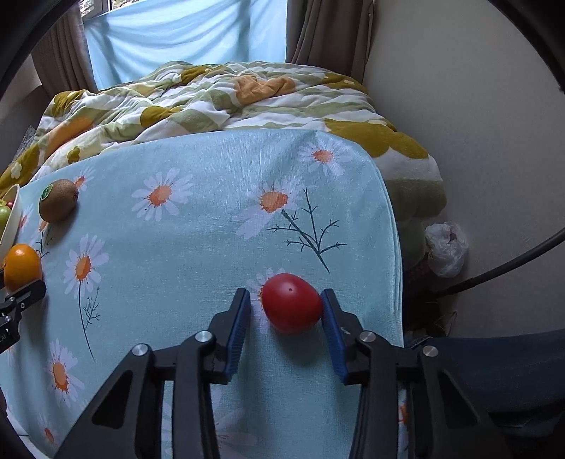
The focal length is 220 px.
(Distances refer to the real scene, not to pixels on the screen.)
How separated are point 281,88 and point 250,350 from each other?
771 millimetres

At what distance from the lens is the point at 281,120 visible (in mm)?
533

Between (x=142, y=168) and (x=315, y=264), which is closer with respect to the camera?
(x=315, y=264)

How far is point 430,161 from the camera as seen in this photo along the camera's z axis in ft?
1.077

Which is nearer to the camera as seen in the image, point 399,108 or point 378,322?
point 378,322

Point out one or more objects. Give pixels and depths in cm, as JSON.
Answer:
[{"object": "red cherry tomato", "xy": [292, 302], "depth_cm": 10.6}, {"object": "rumpled quilt", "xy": [219, 95], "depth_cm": 51.5}, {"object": "white plastic bag", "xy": [445, 252], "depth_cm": 46.7}, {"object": "light blue daisy-print cloth", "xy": [198, 247], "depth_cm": 14.4}]

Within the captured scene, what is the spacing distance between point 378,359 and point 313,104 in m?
0.711

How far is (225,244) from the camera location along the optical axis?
0.146 m

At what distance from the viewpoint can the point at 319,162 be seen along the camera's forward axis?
19.3 cm

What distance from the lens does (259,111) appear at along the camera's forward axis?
22.76 inches

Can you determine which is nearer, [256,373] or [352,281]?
[256,373]

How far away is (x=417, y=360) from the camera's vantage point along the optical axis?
2.48 inches

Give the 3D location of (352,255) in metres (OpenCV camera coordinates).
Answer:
(0.048, 0.010, 0.145)

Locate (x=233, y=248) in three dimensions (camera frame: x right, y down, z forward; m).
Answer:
(-0.033, 0.005, 0.146)

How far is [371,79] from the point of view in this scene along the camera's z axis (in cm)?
80.1

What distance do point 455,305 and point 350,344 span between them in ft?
2.173

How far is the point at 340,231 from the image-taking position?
157 mm

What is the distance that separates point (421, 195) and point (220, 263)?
358 millimetres
